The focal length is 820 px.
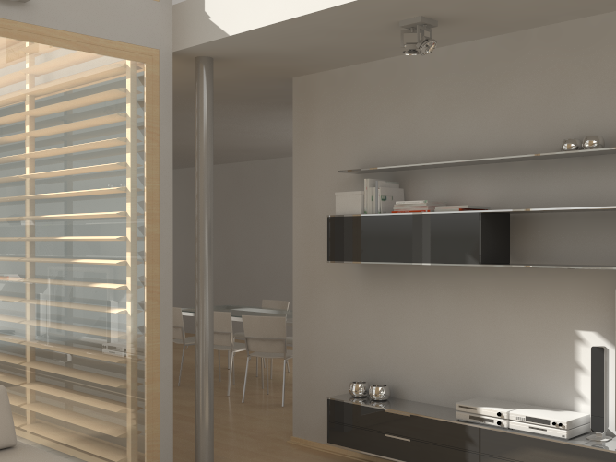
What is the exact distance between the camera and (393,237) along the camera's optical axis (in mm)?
4981

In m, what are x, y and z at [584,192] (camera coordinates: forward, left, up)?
(4.41, -1.50, 0.21)

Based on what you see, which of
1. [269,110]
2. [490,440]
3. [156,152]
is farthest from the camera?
[269,110]

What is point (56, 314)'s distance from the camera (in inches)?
185

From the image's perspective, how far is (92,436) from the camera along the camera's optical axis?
4.84 meters

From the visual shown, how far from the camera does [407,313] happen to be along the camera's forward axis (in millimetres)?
5278

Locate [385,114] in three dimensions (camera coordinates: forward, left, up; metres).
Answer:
(5.43, -0.51, 0.77)

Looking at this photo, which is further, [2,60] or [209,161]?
[209,161]

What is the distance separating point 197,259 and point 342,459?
168 cm

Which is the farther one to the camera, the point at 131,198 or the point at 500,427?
the point at 131,198

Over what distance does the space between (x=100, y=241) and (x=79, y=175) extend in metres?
0.41

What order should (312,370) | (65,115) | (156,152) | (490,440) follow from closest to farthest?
(490,440)
(65,115)
(156,152)
(312,370)

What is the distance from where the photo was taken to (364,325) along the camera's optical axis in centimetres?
554

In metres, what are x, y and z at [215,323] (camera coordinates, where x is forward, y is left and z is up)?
(8.01, 0.91, -0.90)

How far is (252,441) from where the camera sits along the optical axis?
6.08 metres

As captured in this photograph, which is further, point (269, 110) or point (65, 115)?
point (269, 110)

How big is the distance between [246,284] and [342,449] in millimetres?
6804

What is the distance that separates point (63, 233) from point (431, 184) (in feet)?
7.37

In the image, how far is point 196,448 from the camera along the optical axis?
17.6 feet

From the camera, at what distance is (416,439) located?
15.9 ft

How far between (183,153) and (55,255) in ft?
21.9

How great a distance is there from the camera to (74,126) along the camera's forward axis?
479cm

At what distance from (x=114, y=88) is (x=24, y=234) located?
1051mm
